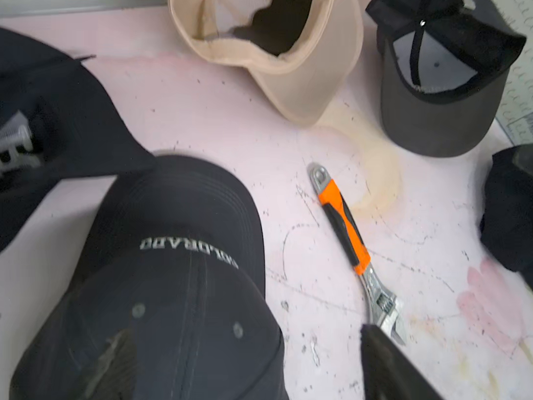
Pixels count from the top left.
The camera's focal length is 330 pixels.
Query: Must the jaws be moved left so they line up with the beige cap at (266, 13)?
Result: No
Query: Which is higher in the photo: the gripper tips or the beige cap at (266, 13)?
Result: In the photo, the beige cap at (266, 13) appears higher than the gripper tips.
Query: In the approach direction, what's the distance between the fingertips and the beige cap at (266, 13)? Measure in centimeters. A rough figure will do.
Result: Close to 42 centimeters.
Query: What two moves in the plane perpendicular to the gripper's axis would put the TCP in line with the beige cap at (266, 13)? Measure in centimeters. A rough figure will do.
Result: Move the gripper 2 centimeters right and 5 centimeters up.
